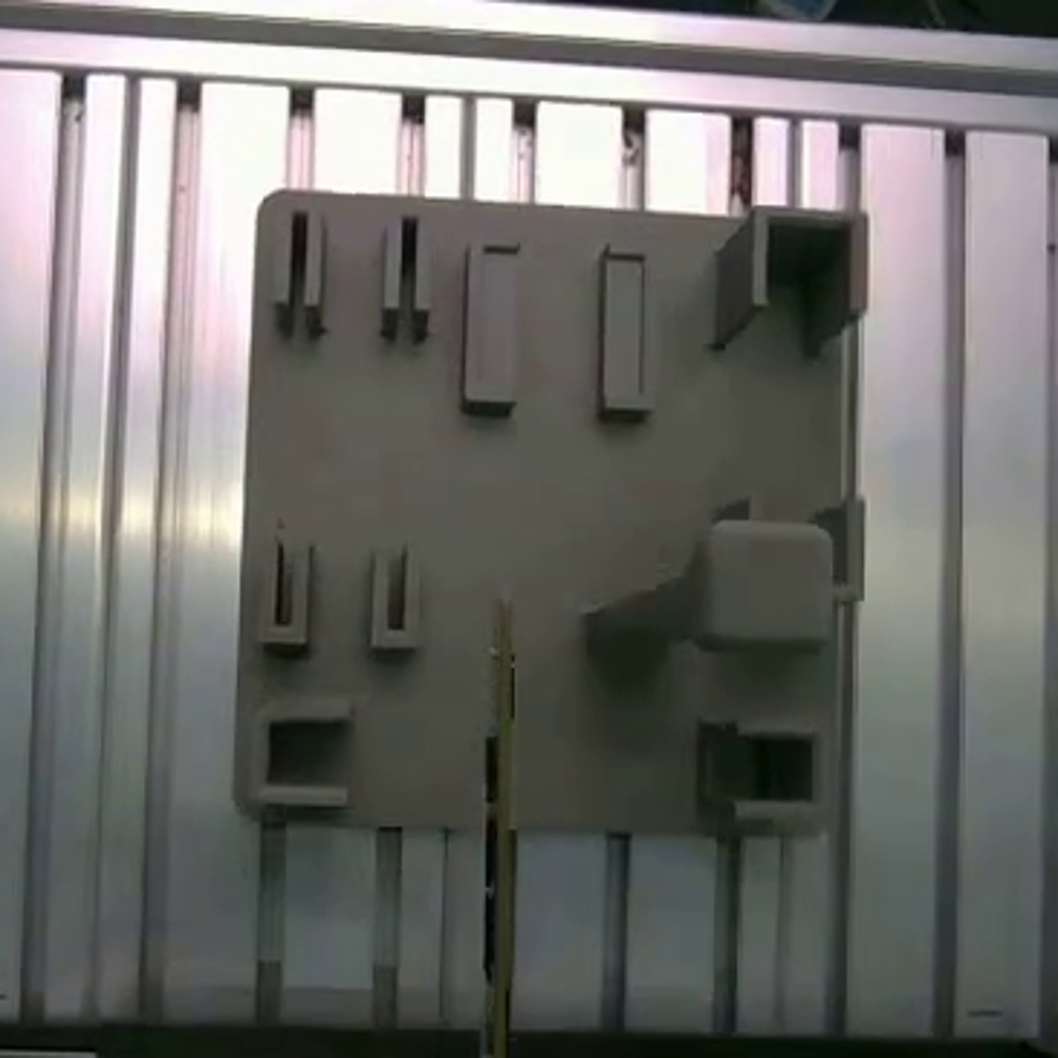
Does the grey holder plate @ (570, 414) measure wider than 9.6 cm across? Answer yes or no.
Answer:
yes
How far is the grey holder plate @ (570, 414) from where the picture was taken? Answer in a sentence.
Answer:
I'd estimate 39.4 cm.
